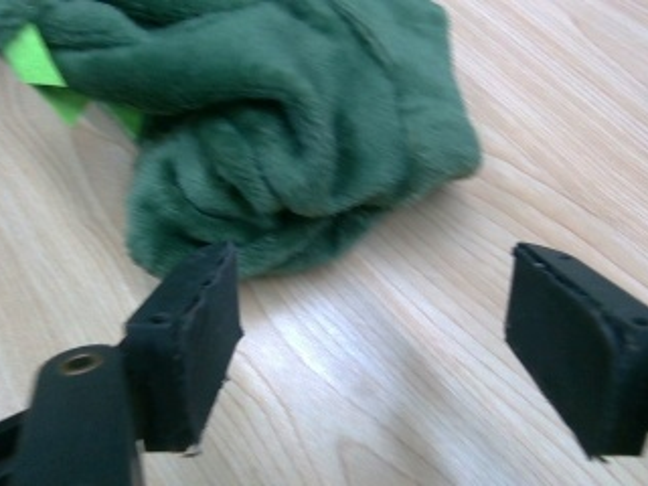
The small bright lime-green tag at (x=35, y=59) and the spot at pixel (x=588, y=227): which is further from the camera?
Between the small bright lime-green tag at (x=35, y=59) and the spot at pixel (x=588, y=227), the more distant from the lens is the spot at pixel (x=588, y=227).
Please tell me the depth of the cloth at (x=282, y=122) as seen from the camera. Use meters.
The depth of the cloth at (x=282, y=122) is 0.117 metres.
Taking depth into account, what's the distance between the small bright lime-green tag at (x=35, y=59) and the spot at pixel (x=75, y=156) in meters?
The distance separating the small bright lime-green tag at (x=35, y=59) and the spot at pixel (x=75, y=156) is roughly 0.060 metres.
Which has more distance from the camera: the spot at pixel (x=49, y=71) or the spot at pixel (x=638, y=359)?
As for the spot at pixel (x=638, y=359) and the spot at pixel (x=49, y=71), the farther away is the spot at pixel (x=49, y=71).
